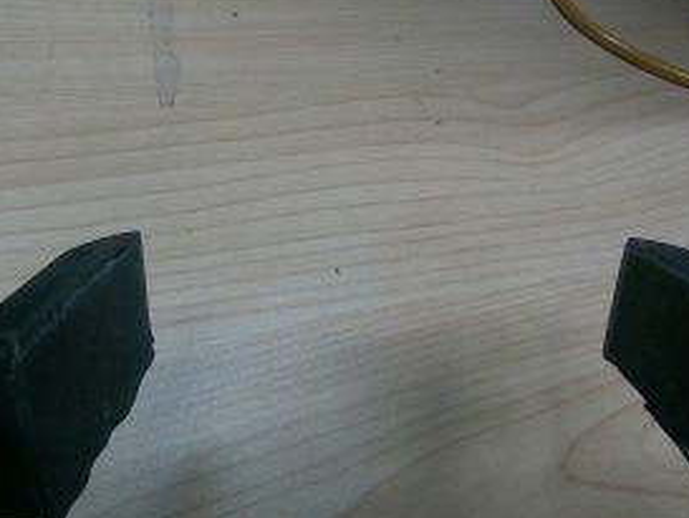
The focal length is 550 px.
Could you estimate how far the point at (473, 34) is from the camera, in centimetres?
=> 22.5 centimetres
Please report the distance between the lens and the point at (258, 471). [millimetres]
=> 111 millimetres
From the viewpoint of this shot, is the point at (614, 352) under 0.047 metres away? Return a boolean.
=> False
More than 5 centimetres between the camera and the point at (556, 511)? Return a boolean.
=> True
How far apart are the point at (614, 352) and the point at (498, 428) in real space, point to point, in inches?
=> 1.3 inches
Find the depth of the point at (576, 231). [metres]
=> 0.160 metres
